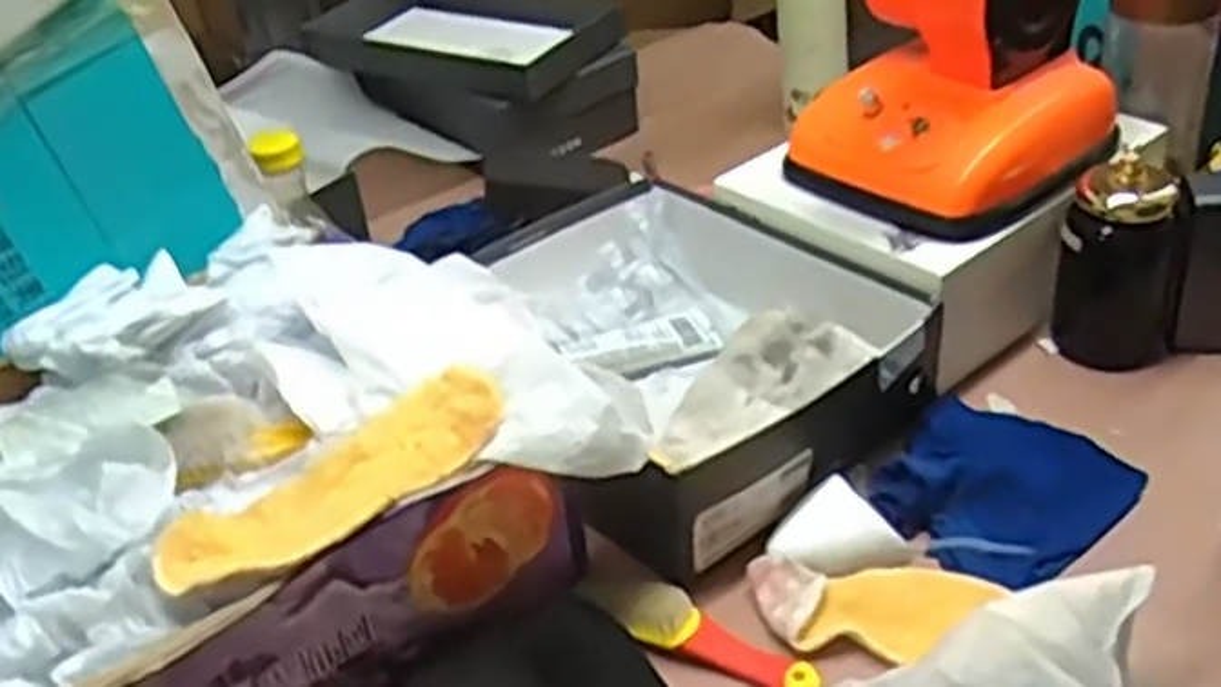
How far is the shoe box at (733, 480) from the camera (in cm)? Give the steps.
Edges: (572, 487), (942, 320)
Real size ≈ 29.9 cm
Size in pixels = sqrt((942 - 572)^2 + (487 - 320)^2) = 406 px
Focal length ≈ 1240 px
Distance from the camera = focal length * real size / size in pixels = 1240 * 29.9 / 406 = 91.3 cm
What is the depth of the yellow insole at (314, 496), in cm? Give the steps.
Edges: (156, 584), (500, 391)
Real size ≈ 21.1 cm
Size in pixels = sqrt((500 - 156)^2 + (584 - 391)^2) = 394 px
Distance from the camera = focal length * real size / size in pixels = 1240 * 21.1 / 394 = 66.4 cm
